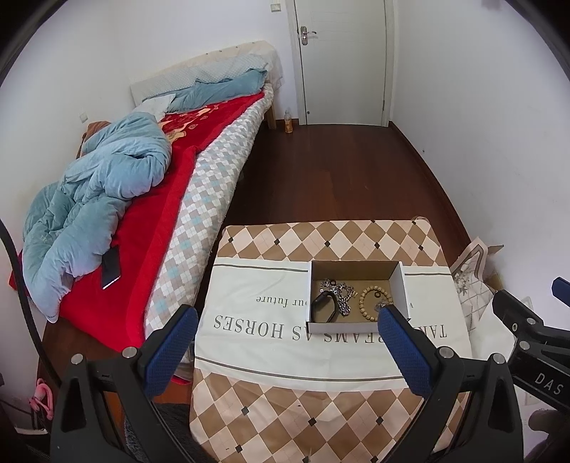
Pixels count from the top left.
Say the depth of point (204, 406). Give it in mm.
Approx. 303 millimeters

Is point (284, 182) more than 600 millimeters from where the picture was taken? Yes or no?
Yes

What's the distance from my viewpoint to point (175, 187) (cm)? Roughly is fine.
Approx. 63 centimeters

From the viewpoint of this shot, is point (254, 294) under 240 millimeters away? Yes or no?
No

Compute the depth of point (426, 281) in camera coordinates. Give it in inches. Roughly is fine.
Approx. 16 inches

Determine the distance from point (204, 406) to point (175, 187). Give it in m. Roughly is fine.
Approx. 0.62 meters

